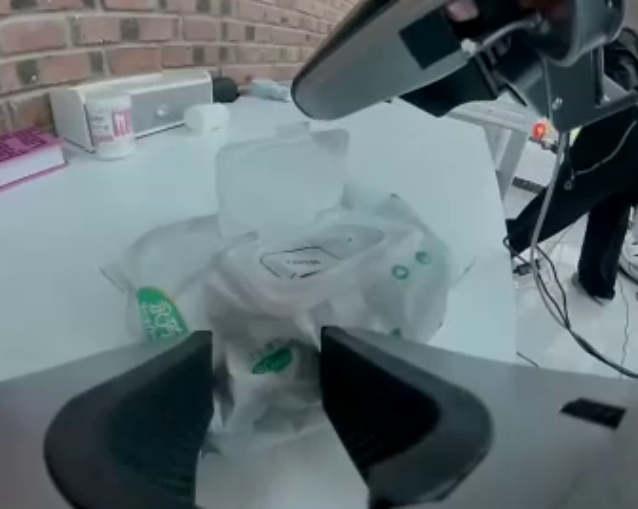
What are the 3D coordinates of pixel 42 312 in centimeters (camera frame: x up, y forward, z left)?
(-4.2, 12.2, 15.6)

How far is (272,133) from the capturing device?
1.360 ft

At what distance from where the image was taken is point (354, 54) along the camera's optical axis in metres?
0.096

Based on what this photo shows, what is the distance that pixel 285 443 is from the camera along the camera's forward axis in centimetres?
11.3

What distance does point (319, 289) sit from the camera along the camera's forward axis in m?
0.139

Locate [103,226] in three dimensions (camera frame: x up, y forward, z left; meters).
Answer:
(0.016, 0.188, 0.169)

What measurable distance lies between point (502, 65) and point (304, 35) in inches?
40.53

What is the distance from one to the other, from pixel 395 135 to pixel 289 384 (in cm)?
49.4

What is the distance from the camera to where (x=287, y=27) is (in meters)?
0.744

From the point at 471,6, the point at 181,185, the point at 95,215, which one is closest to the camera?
the point at 471,6

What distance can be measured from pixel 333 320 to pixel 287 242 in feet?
0.151

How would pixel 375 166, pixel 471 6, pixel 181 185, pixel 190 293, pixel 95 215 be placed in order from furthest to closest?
pixel 375 166, pixel 181 185, pixel 95 215, pixel 190 293, pixel 471 6

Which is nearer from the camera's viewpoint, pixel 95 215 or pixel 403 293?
pixel 403 293

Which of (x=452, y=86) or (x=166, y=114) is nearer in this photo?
(x=452, y=86)

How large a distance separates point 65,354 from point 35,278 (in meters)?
0.071

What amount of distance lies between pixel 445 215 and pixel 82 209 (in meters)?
0.344

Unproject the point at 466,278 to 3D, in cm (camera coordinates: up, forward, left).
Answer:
(-2.0, 21.4, -11.1)

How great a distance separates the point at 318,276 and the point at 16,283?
7.63 inches

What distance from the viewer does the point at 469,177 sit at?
383mm

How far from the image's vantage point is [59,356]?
4.35 inches

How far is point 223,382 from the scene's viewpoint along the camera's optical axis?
0.383ft

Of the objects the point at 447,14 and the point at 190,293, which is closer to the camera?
the point at 447,14

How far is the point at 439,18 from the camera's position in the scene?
7.8 cm
